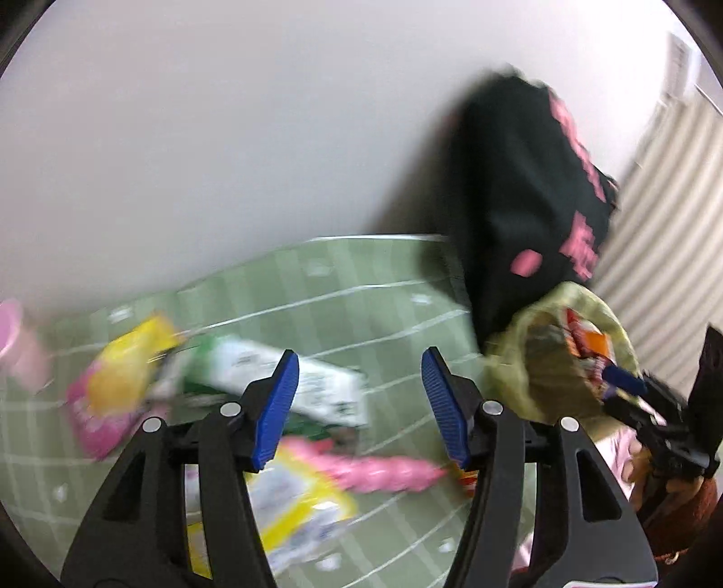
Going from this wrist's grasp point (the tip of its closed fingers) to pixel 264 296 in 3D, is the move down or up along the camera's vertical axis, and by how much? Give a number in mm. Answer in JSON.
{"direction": "up", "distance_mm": 31}

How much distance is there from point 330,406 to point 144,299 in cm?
19.3

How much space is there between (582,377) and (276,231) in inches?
13.29

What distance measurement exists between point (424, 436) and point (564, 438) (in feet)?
0.69

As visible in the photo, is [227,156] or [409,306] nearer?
[227,156]

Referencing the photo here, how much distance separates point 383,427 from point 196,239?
236 millimetres

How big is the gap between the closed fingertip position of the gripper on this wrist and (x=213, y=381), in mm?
107

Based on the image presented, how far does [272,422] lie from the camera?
0.251 ft

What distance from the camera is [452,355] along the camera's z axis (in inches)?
10.75

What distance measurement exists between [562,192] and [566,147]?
6.1cm

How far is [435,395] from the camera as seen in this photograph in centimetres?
9.6

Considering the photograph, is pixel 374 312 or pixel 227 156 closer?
pixel 227 156

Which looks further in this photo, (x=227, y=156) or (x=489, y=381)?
(x=489, y=381)

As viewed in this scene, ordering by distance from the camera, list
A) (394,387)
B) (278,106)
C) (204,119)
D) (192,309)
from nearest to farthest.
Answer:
(204,119), (278,106), (192,309), (394,387)

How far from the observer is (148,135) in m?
0.13

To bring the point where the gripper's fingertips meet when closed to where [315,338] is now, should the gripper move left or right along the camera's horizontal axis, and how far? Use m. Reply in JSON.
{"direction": "left", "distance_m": 0.038}

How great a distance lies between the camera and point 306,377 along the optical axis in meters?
0.20

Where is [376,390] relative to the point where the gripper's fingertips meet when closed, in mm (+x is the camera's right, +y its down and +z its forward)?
(19, 60, 126)

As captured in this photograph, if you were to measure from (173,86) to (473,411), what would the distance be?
231mm

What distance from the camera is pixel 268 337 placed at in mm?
242

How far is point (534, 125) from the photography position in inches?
8.21

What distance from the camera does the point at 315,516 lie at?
13.7 cm

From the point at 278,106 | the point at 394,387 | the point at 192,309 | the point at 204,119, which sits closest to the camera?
the point at 204,119

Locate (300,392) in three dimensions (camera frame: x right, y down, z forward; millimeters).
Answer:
(-41, 73, 190)

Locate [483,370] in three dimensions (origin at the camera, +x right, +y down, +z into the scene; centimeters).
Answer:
(13.7, 8.6, 27.4)

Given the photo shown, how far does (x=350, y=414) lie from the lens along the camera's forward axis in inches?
7.75

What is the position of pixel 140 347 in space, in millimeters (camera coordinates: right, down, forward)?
(-171, 44, 168)
